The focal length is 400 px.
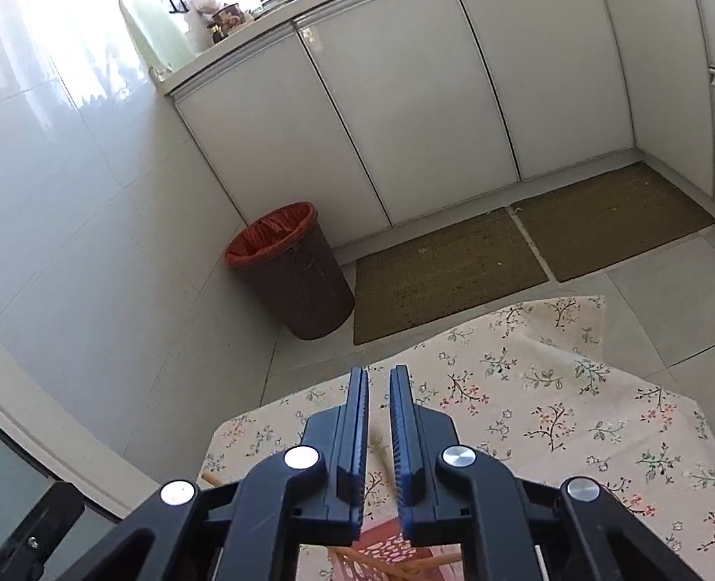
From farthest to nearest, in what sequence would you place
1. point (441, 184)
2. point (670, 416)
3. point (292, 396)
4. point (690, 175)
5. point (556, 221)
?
point (441, 184) → point (556, 221) → point (690, 175) → point (292, 396) → point (670, 416)

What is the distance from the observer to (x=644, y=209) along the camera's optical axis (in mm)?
849

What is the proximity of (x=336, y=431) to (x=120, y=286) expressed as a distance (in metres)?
0.715

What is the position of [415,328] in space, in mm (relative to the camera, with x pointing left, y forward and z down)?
(-137, 931, 89)

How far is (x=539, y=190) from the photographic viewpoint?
1.083m

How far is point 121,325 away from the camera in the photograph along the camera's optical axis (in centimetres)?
62.9

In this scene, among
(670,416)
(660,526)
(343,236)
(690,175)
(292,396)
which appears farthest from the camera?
(343,236)

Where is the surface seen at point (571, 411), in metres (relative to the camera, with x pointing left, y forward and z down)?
(-0.213, 0.348, 0.124)

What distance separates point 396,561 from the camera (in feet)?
0.808

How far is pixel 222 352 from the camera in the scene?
0.887 meters

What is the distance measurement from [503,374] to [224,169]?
95.8cm

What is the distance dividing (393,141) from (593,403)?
852mm

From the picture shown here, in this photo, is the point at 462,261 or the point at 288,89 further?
the point at 462,261

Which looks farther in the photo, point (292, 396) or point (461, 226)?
point (461, 226)

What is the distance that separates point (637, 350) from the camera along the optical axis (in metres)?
0.603

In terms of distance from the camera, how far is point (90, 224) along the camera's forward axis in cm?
61.1

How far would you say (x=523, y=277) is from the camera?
88.9 cm

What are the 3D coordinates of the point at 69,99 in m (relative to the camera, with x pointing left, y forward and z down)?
(0.592, 0.584, -0.380)

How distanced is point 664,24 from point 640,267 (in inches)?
22.47

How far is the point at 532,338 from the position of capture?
425mm

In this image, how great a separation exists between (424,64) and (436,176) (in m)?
0.318

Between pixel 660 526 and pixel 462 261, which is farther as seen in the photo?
pixel 462 261

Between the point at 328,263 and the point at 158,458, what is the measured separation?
2.026ft
